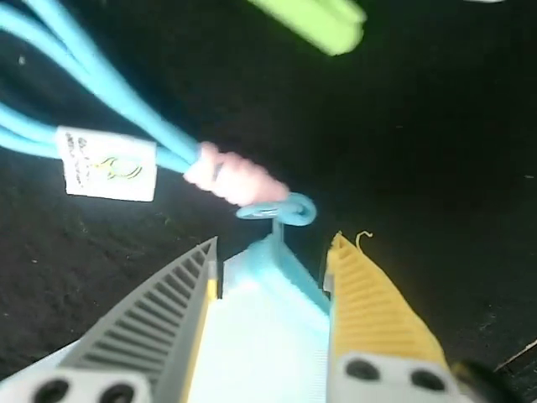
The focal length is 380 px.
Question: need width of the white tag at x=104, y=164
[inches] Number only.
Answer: 1.3

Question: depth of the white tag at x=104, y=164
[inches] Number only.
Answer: 5.6

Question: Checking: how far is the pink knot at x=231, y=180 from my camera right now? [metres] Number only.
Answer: 0.147

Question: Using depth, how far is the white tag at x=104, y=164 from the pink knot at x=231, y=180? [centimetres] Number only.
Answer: 4.7

